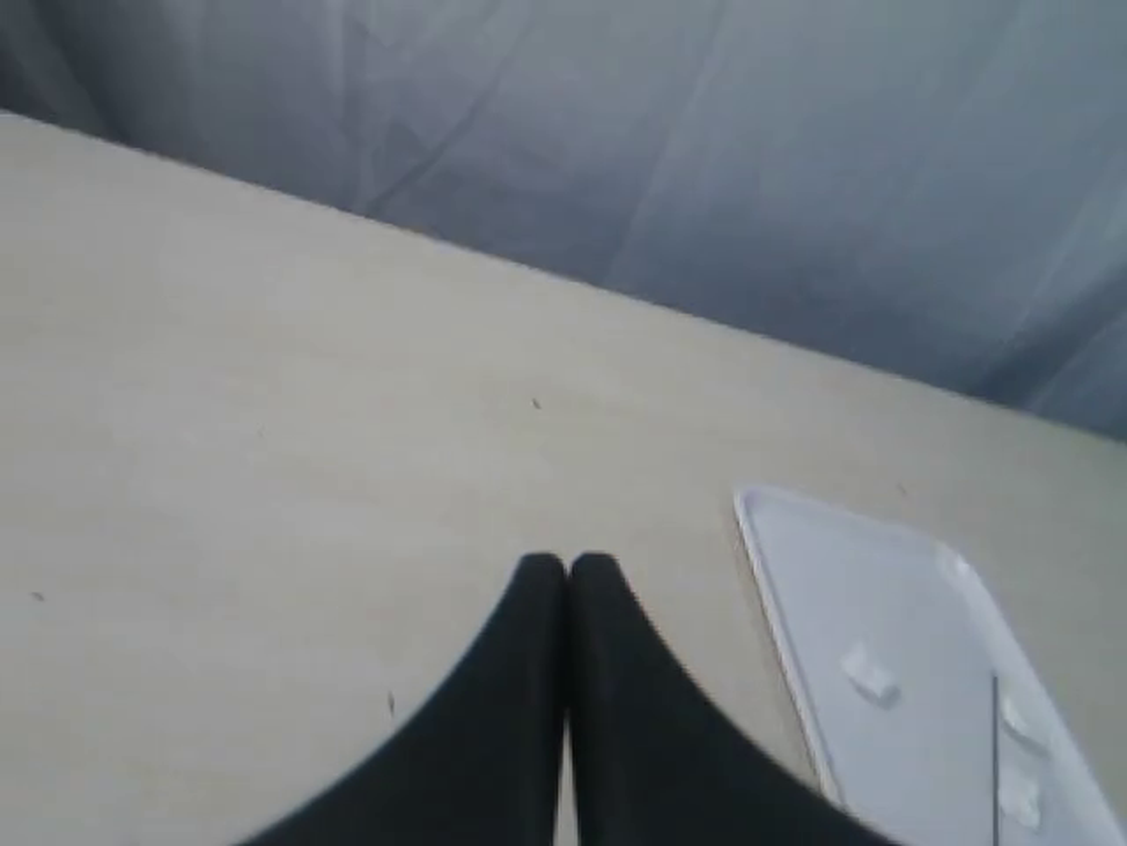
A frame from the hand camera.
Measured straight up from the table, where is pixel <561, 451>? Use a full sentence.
Pixel <561, 451> is 0.0 cm above the table.

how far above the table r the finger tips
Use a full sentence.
The fingertips are 22.9 cm off the table.

